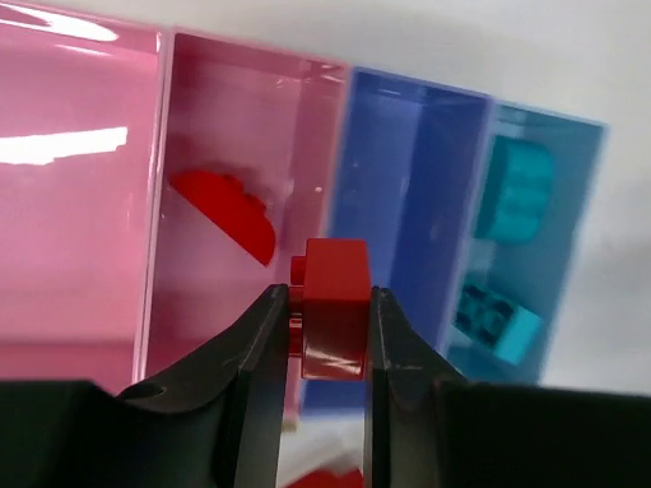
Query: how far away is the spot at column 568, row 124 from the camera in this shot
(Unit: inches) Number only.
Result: 10.4
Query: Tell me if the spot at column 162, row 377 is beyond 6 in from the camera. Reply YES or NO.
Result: NO
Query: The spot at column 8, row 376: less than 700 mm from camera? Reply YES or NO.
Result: YES
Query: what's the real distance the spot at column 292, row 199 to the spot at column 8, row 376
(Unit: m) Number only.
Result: 0.180
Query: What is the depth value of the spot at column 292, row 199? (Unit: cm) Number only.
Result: 27.8
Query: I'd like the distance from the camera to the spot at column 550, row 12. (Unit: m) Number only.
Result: 0.313
